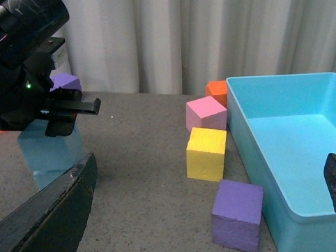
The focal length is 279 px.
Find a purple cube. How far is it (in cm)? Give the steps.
Pixel: (238, 215)
Endpoints: (233, 248), (239, 183)
Span in the image = sqrt((239 - 233)^2 + (248 - 183)^2) = 65 px
Real span: about 8.0 cm
Depth = focal length * real span / span in the image = 279 * 8.0 / 65 = 34.3 cm
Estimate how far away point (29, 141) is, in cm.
35.2
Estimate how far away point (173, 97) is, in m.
0.692
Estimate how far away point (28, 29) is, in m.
0.248
